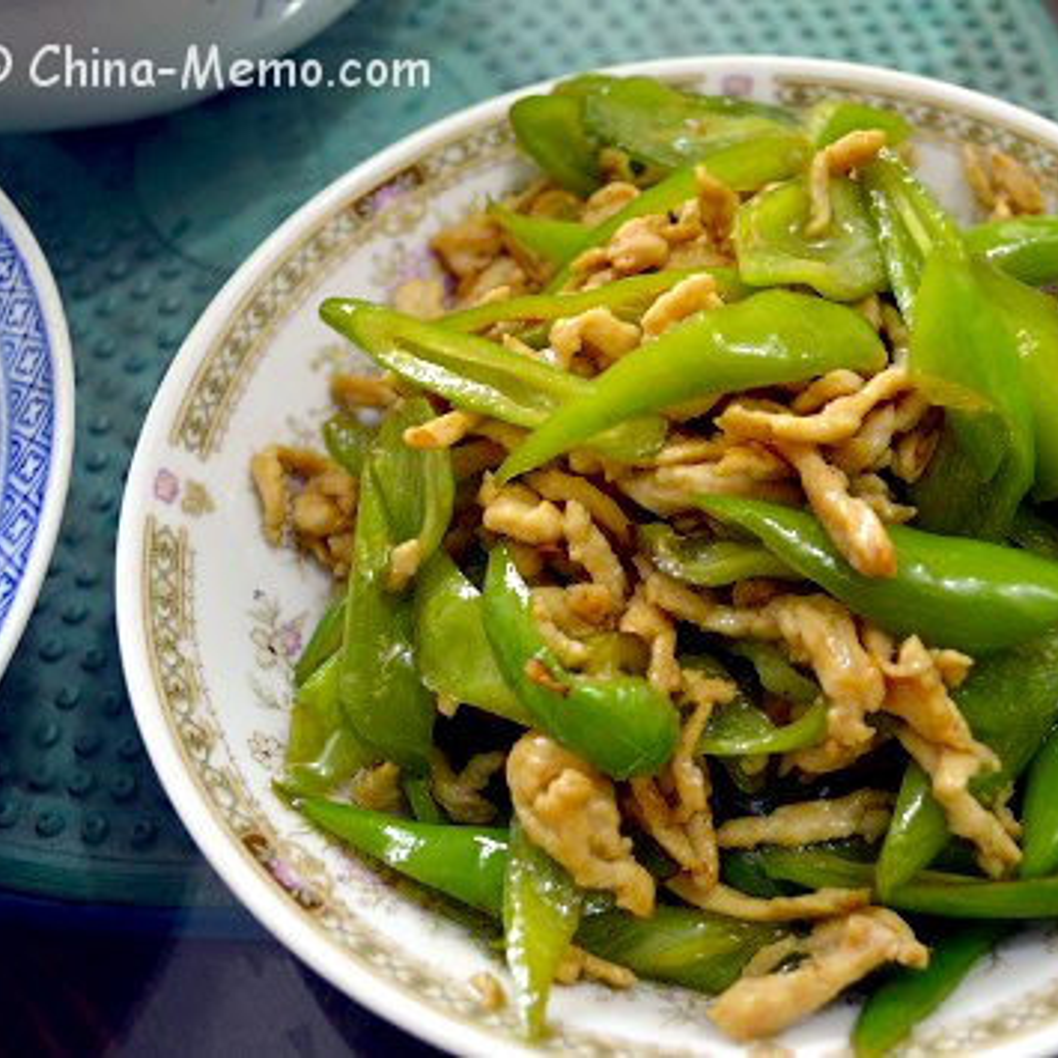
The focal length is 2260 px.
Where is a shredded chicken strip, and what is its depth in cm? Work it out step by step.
Pixel: (818, 973)
Edge pixels: (719, 1026), (907, 925)
Span in pixels = √((907 - 719)² + (1026 - 925)²) = 213 px
Real span ≈ 3.8 cm
Depth = focal length × real span / span in pixels = 2260 × 3.8 / 213 = 40.3 cm
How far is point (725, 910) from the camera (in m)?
0.419
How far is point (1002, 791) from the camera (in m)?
0.422
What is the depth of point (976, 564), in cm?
40.8
